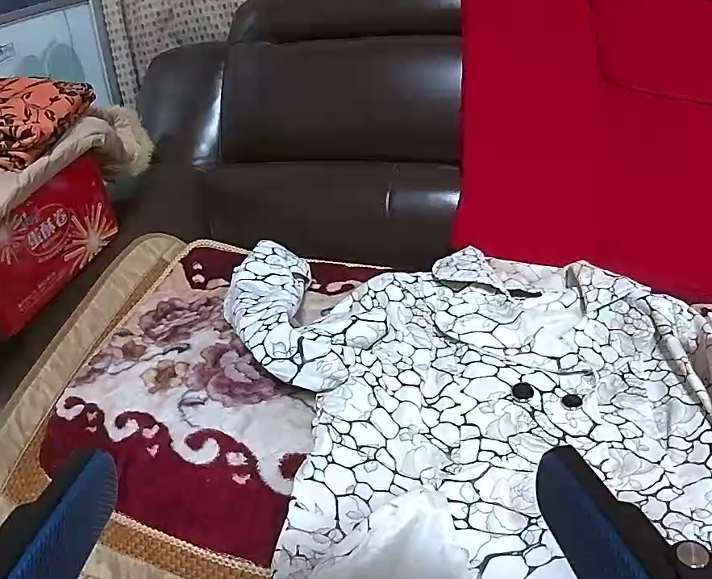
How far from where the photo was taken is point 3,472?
46.0 centimetres

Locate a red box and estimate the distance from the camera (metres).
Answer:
[52, 243], 0.613 metres

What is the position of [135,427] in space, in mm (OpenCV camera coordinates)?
(-244, 153, 494)

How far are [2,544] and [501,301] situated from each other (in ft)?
1.879

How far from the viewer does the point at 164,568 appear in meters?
0.414

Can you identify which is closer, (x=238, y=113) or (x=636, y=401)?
(x=636, y=401)

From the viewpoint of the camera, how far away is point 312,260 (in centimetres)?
78.6

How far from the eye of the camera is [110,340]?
643mm

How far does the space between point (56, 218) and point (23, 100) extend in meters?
0.185

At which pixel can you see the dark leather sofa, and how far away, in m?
[325, 130], 0.834 m

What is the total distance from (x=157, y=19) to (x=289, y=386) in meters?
1.000

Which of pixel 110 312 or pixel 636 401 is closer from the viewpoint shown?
pixel 636 401

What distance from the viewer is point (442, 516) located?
1.212ft

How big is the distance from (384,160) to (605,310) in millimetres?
441

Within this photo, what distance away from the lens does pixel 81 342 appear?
0.624 m

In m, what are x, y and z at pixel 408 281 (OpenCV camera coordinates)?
(0.064, -0.010, 0.602)

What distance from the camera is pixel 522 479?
1.268 ft

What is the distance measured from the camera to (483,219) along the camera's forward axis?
724 millimetres

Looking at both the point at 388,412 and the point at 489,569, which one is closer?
the point at 489,569
